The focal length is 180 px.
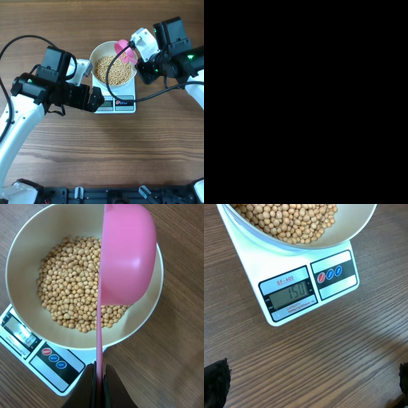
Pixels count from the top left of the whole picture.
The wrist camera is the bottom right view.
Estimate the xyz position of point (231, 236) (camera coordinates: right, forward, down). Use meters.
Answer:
(-0.084, 0.213, -0.078)

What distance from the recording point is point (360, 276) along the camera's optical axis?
0.988 feet

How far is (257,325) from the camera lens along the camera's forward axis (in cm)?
24.9

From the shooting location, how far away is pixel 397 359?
0.34 m

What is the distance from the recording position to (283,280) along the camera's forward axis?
0.24 meters

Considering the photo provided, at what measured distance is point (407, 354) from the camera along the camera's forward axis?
1.148ft

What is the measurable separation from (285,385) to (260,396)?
0.118 ft

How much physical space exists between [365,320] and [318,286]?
11.3cm

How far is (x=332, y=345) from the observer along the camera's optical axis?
0.953 feet

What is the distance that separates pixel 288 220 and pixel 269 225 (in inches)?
0.82

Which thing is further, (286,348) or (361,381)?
(361,381)

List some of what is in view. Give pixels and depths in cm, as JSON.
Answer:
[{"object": "scale", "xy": [280, 318], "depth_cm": 24.3}]

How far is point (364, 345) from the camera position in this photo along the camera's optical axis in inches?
12.28

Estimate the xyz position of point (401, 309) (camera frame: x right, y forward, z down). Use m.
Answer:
(0.184, 0.338, 0.007)

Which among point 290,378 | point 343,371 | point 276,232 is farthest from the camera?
point 343,371

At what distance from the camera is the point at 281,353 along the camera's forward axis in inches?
10.36

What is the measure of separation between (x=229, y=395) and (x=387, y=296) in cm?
29.1

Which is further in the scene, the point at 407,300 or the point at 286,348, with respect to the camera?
the point at 407,300
